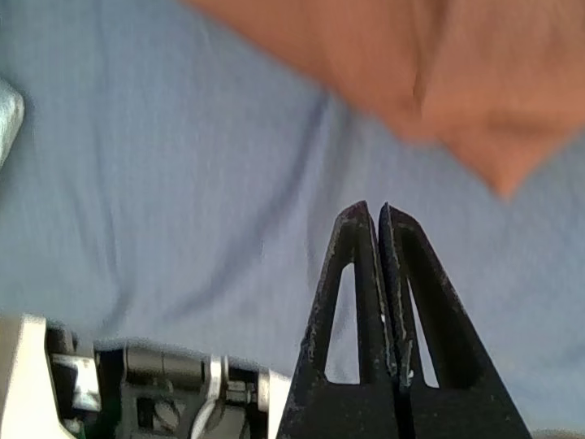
How far would I have to move to get from point column 226, row 93 to point column 34, row 239 in a straight line? In m, please. 0.133
Give me the range from the camera to point column 34, row 239. In m, please. 0.281
distance from camera to point column 226, row 93? In m, please. 0.231
Depth reading at point column 14, row 264? In m, please. 0.293
What's the z-distance of point column 164, row 123 from the camera? In m, please. 0.243
